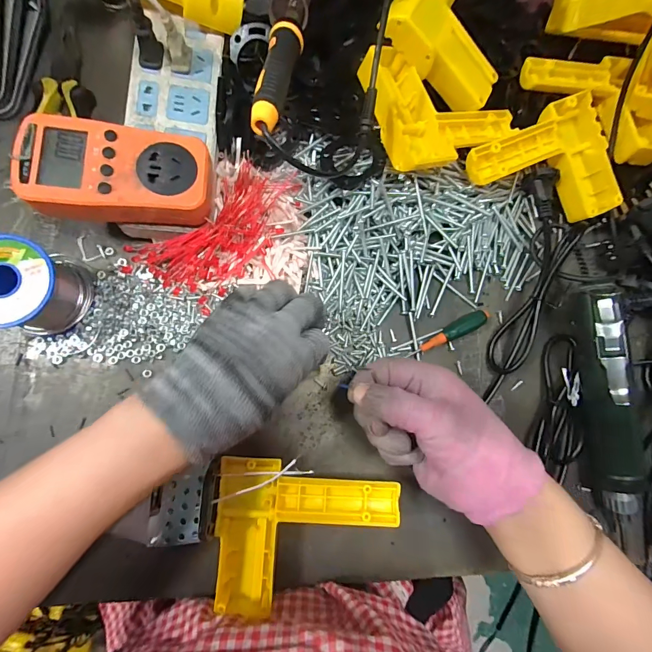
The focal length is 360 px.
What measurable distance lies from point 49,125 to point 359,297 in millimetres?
272

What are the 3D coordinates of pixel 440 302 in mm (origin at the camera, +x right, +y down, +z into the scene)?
(114, -23, 354)

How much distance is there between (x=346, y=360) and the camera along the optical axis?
334 millimetres

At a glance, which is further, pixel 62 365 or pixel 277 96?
pixel 62 365

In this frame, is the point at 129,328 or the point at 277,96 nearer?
the point at 277,96

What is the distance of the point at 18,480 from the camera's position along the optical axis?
7.94 inches

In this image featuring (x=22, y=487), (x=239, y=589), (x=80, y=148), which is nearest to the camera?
(x=22, y=487)

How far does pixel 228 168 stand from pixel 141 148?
79mm

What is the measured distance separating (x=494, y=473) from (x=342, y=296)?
0.610ft

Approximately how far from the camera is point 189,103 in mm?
316

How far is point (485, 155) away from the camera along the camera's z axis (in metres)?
0.340

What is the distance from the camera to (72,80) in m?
0.324

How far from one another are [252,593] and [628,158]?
1.784 feet

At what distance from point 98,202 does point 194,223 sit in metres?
0.068

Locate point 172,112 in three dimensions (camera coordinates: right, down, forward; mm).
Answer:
(-134, -186, 311)

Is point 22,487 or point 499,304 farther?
point 499,304

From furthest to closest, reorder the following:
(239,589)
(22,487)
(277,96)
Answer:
1. (239,589)
2. (277,96)
3. (22,487)

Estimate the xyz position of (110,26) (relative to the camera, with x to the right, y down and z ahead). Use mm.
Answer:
(-213, -296, 353)

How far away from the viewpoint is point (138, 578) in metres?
0.294

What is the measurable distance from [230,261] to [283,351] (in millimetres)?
122

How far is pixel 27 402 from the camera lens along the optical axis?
296 millimetres

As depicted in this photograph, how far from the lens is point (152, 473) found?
0.212 meters

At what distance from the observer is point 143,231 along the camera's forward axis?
0.979 feet
